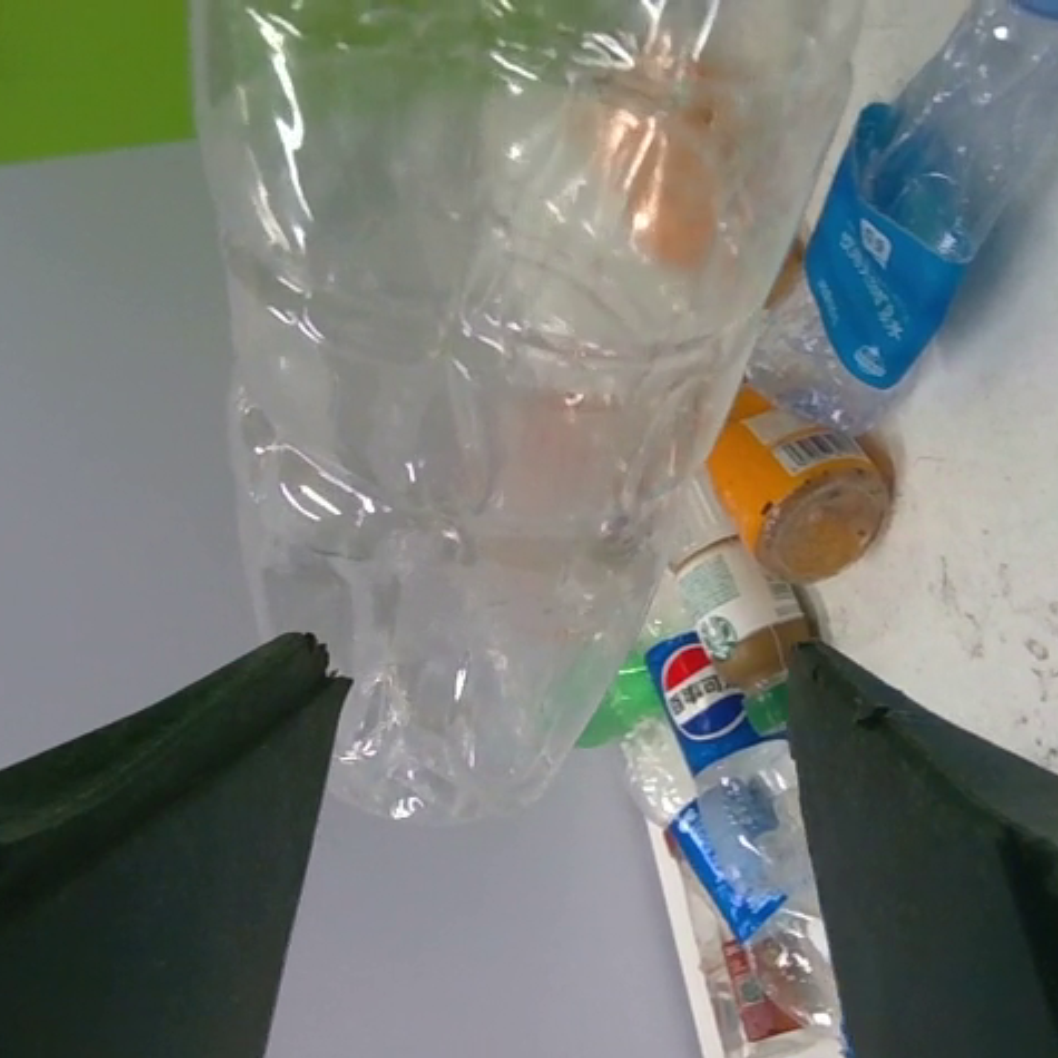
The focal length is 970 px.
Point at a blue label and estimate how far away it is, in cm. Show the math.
Pixel: (747, 903)
Endpoints: (671, 823), (764, 922)
Span in pixels = sqrt((764 - 671)^2 + (922 - 823)^2) = 136 px
Actual span: about 7.6 cm
Distance = focal length * actual span / span in pixels = 970 * 7.6 / 136 = 54.2 cm
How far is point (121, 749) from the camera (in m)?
0.10
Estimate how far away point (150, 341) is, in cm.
66.5
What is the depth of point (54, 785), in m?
0.09
